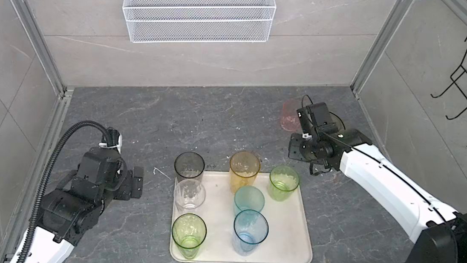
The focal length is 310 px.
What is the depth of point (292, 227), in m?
0.88
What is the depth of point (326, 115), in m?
0.67
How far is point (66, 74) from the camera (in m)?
1.22
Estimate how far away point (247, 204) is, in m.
0.90
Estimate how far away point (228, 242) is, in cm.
84.7
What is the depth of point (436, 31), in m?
0.88
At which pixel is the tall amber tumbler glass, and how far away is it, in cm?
(245, 165), 85.6 cm
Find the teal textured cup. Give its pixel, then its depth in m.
(247, 197), 0.878 m
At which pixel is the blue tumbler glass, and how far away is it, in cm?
(249, 232), 85.7 cm
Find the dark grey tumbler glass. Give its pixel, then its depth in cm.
(187, 165), 85.8 cm
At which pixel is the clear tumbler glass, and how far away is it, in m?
(189, 194), 0.869 m
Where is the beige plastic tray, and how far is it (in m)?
(240, 228), 0.744 m
